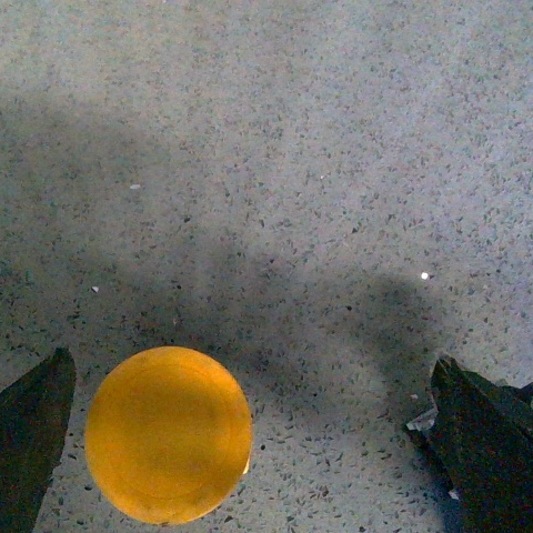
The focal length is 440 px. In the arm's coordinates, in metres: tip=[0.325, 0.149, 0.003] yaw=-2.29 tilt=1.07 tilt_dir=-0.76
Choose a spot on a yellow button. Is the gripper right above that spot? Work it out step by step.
Yellow button: pixel (169, 436)
Spot straight below the gripper: (247, 370)
Gap right in the image ≈ -0.018 m
Gap up in the image ≈ -0.016 m
Image right, in the arm's axes = (cos(yaw), sin(yaw)) = (cos(-2.29), sin(-2.29)) = (-0.659, -0.752)
Image up, in the arm's axes = (-sin(yaw), cos(yaw)) = (0.752, -0.659)
Move = gap right × image right + gap up × image up = -0.018 × (-0.659, -0.752) + (-0.016) × (0.752, -0.659) = (0.000, 0.024) m
New position = tip + move = (0.325, 0.149) + (0.000, 0.024) = (0.325, 0.173) m
Length of the move = √(0.000² + 0.024²) = 0.024 m
Lined up (within 0.02 m)? 0.024 ≥ 0.02, so no
